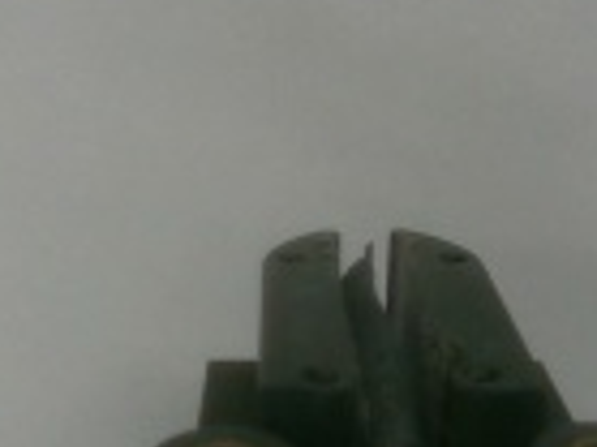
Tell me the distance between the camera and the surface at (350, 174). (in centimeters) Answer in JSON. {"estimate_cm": 16}
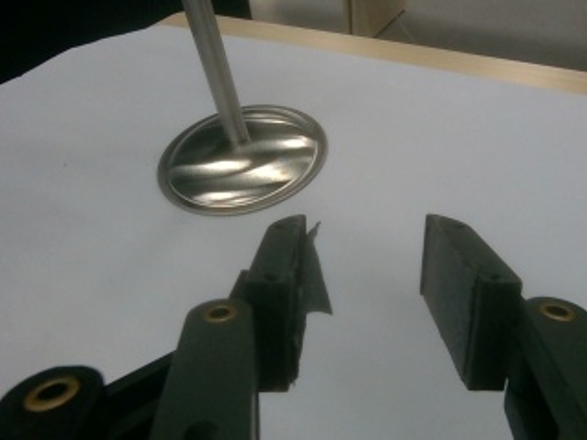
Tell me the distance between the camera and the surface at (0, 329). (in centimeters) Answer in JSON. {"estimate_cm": 26}
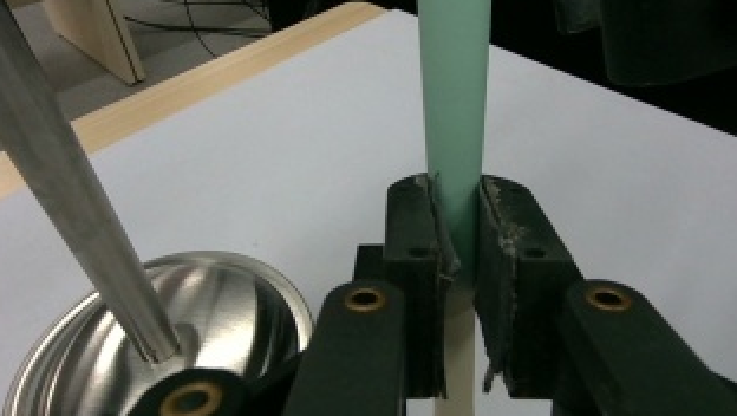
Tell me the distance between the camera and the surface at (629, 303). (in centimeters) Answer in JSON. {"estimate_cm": 7}
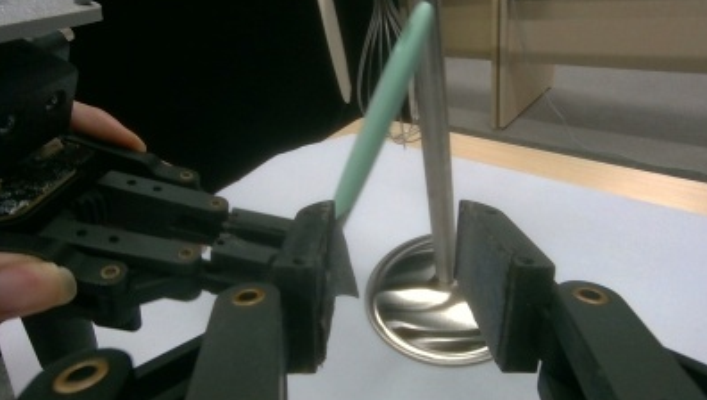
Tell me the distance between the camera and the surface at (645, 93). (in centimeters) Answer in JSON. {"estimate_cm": 189}
